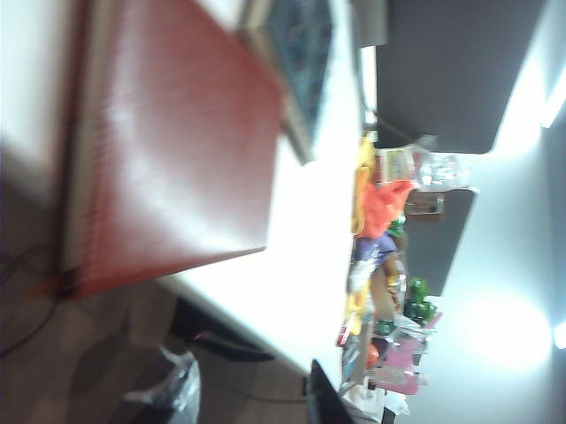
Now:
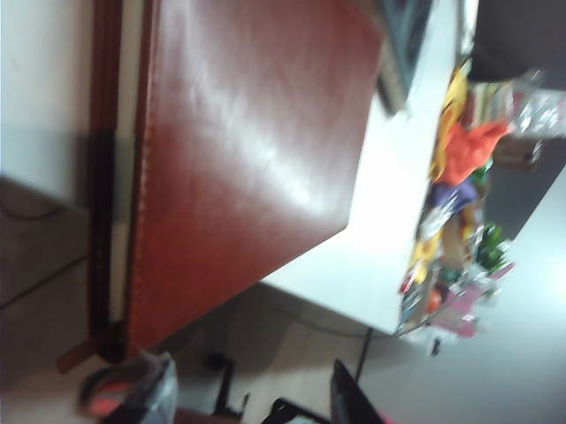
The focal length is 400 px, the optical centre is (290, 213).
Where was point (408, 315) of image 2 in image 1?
[349, 372]
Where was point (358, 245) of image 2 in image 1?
[287, 280]
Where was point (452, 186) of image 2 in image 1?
[373, 239]
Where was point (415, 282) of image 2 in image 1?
[351, 334]
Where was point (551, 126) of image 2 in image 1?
[448, 182]
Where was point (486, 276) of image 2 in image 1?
[419, 327]
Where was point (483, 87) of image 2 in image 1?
[387, 152]
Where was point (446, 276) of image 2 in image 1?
[381, 331]
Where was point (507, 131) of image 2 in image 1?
[412, 187]
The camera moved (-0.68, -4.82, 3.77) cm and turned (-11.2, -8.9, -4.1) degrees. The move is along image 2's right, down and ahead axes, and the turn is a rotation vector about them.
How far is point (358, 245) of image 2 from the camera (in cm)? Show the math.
Same point in image 1: (287, 280)
Lens distortion: small
Without the rotation = (287, 280) rotated by (11.2, 8.9, 4.1) degrees = (347, 203)
Parallax in y = 203 − 245 = -42 px
Pixels from centre = 203 − 213 = -10 px
Depth = (focal length × move down − pixels from centre × move ahead) ÷ parallax = (400 × (-4.82) − (-10) × 3.77) ÷ (-42) = (-1928 − (-37.7)) ÷ (-42) = -1890.3 ÷ (-42) = 45.0 cm
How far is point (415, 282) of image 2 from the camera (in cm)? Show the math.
Same point in image 1: (351, 334)
Lens distortion: small
Without the rotation = (351, 334) rotated by (11.2, 8.9, 4.1) degrees = (407, 261)
Parallax in y = 261 − 282 = -21 px
Pixels from centre = 261 − 213 = 48 px
Depth = (focal length × move down − pixels from centre × move ahead) ÷ parallax = (400 × (-4.82) − 48 × 3.77) ÷ (-21) = (-1928 − 180.96) ÷ (-21) = -2108.96 ÷ (-21) = 100.4 cm
